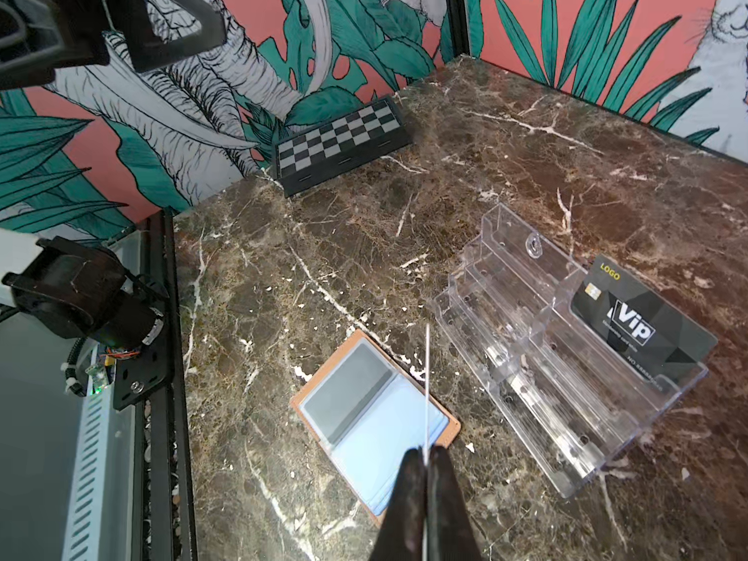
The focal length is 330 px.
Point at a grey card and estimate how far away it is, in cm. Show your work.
Position in the image: (646, 330)
Edge pixels: (619, 354), (661, 297)
Span in the image = sqrt((661 - 619)^2 + (354 - 297)^2) = 71 px
True span ≈ 5.0 cm
Depth = focal length * true span / span in the image = 330 * 5.0 / 71 = 23.2 cm
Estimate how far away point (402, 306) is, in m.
0.407
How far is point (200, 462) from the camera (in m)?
0.352
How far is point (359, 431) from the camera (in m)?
0.322
